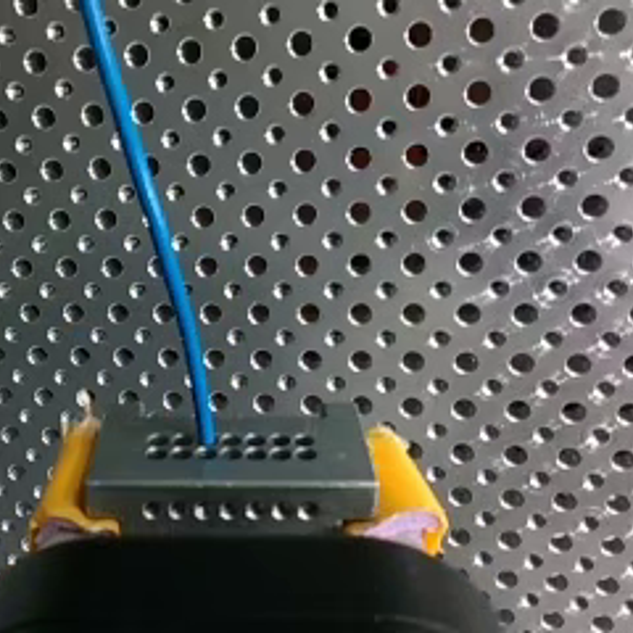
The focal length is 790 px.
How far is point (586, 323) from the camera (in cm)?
29.7
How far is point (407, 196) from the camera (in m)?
0.29
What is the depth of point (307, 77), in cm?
28.4
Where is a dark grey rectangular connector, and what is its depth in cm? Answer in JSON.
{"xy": [283, 481], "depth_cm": 10.7}
